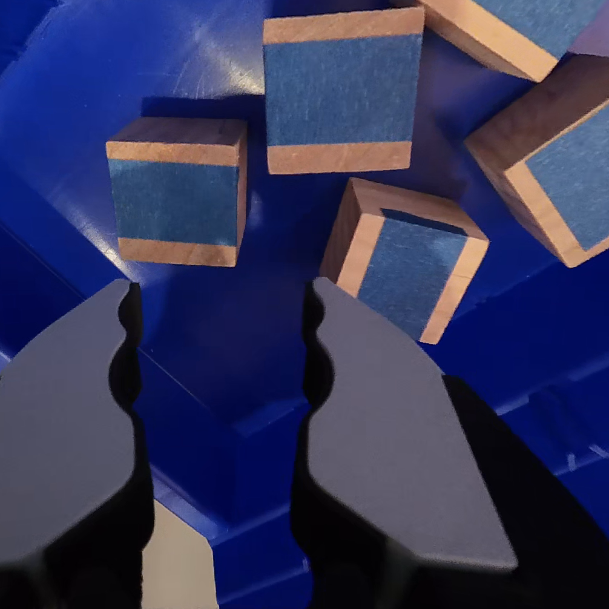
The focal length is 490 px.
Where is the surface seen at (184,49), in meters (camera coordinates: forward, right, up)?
(0.159, -0.041, 0.085)

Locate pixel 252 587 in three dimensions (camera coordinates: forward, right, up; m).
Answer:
(0.185, -0.021, -0.109)

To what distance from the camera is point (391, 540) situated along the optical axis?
67 mm

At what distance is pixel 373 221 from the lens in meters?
0.150

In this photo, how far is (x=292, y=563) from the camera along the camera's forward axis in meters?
0.182

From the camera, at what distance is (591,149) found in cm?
14.2

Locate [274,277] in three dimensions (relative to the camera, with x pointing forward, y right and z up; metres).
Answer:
(0.202, -0.014, 0.011)

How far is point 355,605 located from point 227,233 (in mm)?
113

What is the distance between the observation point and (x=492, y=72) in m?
0.168

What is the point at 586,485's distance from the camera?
144mm

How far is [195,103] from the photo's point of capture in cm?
16.7

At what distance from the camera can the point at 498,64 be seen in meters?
0.145

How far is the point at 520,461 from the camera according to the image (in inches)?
3.24
